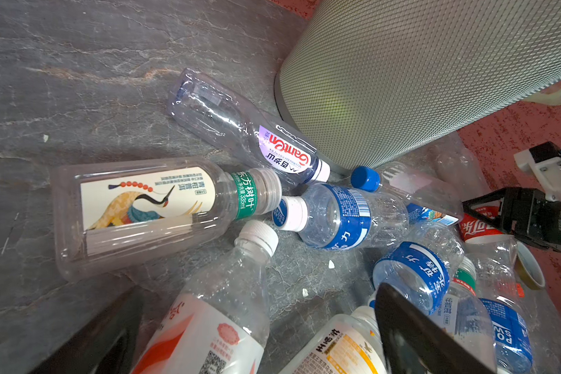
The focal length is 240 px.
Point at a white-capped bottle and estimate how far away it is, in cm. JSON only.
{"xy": [211, 336], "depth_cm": 12.9}
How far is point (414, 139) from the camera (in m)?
0.28
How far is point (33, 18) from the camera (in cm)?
22.5
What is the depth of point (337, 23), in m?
0.24
